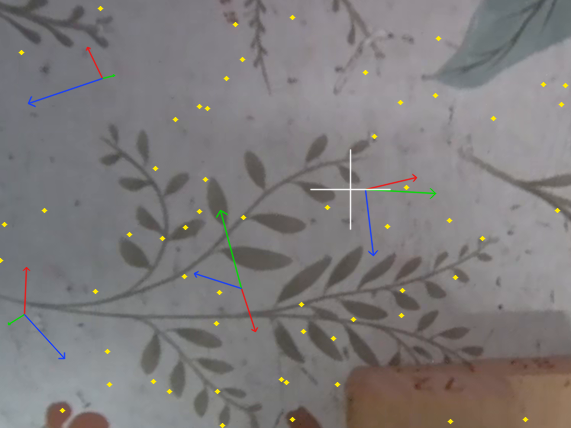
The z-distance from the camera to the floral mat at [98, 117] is 11.8 centimetres.
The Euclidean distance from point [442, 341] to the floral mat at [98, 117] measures 7.9 centimetres.
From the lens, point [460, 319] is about 10.1 centimetres away.
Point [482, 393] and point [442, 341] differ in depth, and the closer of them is point [482, 393].
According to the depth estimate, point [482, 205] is 10.1 centimetres from the camera.
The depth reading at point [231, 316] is 11.2 centimetres.
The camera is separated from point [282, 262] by 11.0 centimetres.
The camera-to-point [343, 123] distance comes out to 10.8 centimetres.
